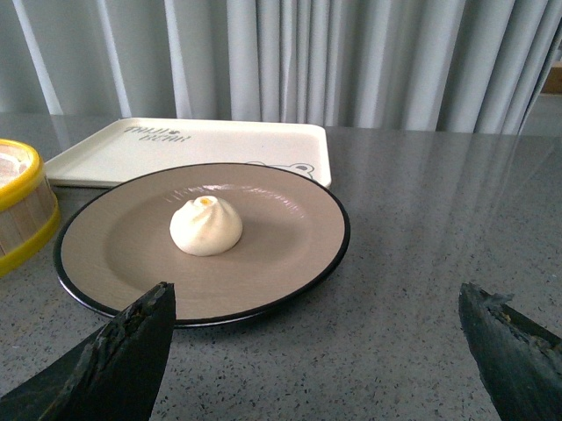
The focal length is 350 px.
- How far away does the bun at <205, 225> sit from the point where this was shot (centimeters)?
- 26.8cm or so.
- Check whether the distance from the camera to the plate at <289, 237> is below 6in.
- No
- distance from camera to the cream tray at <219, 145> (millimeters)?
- Depth: 584mm.
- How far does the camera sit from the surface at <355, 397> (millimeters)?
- Depth: 204mm.
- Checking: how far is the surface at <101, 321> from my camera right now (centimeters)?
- The camera is 25.1cm from the surface at <101, 321>.
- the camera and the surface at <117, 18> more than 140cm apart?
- No
